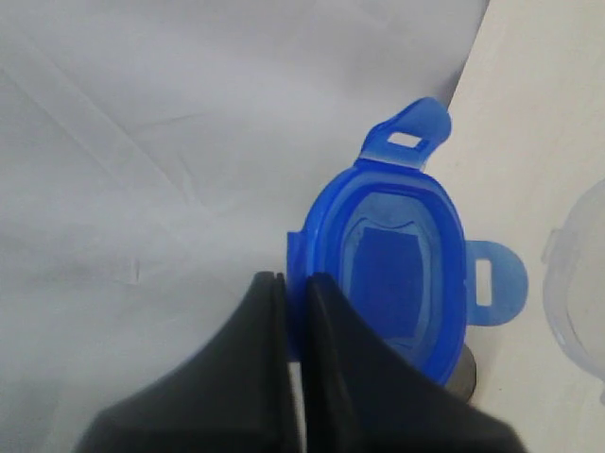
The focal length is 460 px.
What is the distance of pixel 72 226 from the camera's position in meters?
0.406

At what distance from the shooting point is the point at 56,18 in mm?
374

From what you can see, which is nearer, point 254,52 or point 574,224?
point 574,224

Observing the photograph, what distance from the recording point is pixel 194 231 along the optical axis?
44.6cm

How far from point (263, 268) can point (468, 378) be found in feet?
0.705

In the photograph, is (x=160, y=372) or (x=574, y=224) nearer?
(x=574, y=224)

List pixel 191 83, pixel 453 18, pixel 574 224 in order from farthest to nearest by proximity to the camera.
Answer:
1. pixel 453 18
2. pixel 191 83
3. pixel 574 224

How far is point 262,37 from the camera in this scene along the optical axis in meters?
0.437

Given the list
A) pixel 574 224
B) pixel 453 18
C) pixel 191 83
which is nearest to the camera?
pixel 574 224

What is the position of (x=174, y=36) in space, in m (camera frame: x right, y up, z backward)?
(-0.110, 0.148, -0.410)

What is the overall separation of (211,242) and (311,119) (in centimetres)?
15.8

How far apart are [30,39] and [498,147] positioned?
41.6cm

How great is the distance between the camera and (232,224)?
45.8cm

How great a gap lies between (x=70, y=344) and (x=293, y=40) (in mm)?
347

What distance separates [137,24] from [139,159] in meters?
0.115

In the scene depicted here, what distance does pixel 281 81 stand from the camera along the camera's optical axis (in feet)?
1.478

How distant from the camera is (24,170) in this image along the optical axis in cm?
38.5

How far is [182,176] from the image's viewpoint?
43.4cm

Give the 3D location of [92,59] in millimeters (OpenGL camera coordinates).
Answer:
(-173, 121, -390)

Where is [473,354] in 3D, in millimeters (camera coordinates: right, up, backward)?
(151, -131, -411)

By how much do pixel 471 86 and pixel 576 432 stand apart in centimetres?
34.0

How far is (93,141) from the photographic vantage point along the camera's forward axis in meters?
0.402
